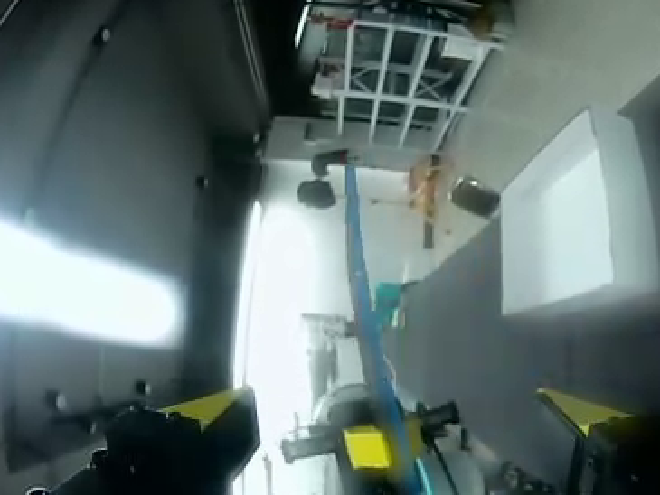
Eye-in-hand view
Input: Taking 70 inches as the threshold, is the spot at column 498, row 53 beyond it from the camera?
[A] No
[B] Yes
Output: B
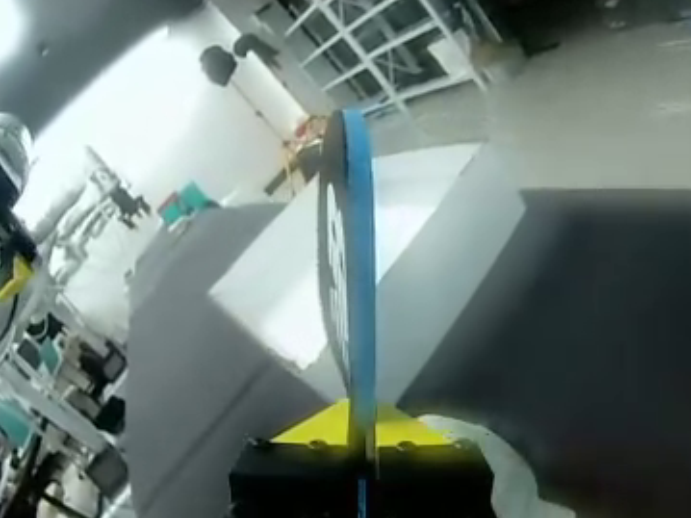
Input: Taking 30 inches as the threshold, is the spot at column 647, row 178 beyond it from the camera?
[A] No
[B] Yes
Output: B
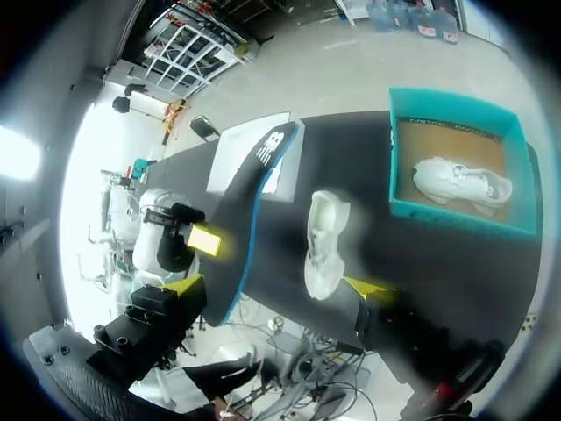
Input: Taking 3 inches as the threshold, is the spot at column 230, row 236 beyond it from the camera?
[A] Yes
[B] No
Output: A
